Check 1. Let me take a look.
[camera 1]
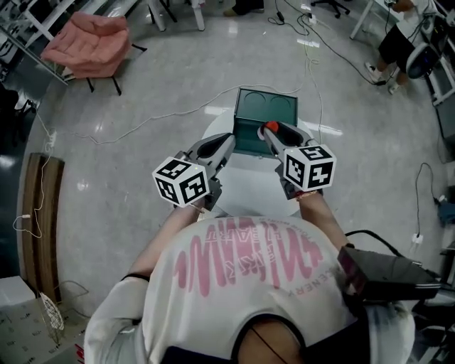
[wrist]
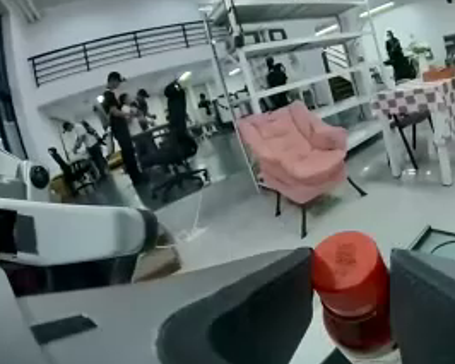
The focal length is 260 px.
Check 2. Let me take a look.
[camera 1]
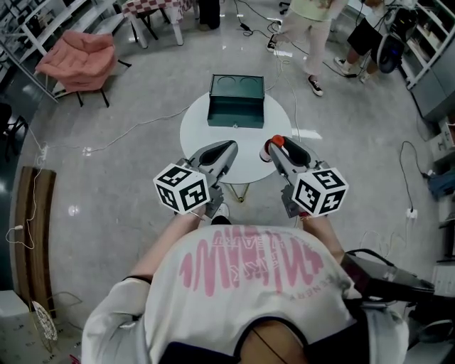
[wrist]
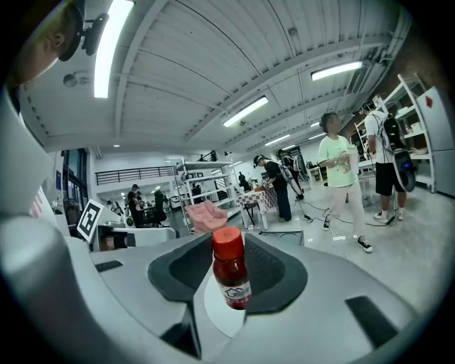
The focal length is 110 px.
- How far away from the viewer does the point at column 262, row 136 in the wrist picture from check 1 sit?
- Roughly 2.18 meters from the viewpoint.
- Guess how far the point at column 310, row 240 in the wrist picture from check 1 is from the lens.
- Roughly 1.78 meters from the viewpoint.
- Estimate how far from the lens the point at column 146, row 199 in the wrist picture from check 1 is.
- Depth: 3.37 meters.
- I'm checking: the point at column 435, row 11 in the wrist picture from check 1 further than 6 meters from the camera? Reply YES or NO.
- NO
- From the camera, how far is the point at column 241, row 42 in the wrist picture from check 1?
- Roughly 2.12 meters from the viewpoint.
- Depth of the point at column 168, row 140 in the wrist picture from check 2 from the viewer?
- I'd say 3.03 meters.
